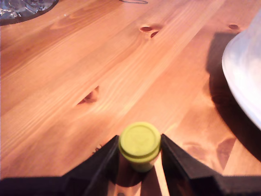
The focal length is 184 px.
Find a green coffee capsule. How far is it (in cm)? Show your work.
Pixel: (139, 144)
Edges: (127, 127), (154, 160)
Apparent size = √((154 - 127)² + (160 - 127)²) = 43 px
Real size ≈ 2.9 cm
Distance from the camera = focal length · real size / apparent size = 184 · 2.9 / 43 = 12.4 cm
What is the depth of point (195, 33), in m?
0.27
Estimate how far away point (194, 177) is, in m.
0.08
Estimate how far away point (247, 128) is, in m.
0.17
